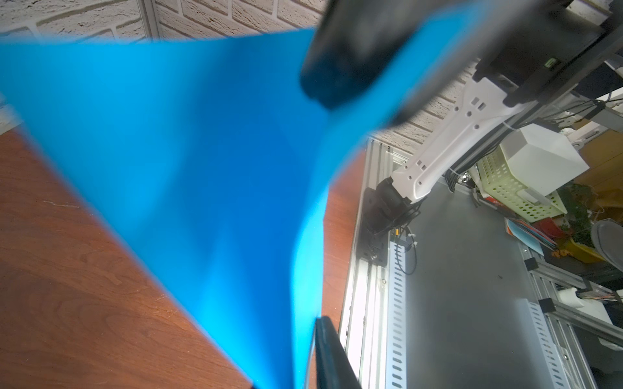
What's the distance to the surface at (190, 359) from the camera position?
31.0cm

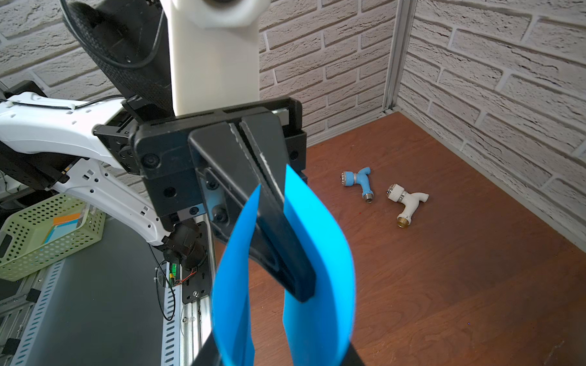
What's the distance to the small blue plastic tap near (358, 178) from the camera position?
60.9cm

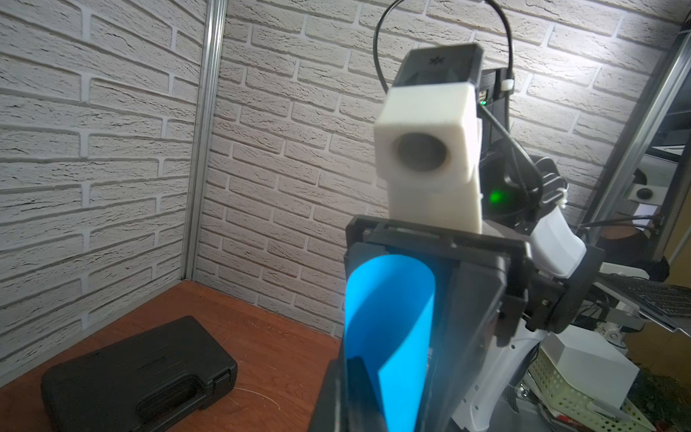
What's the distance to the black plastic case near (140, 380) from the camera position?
42.7cm

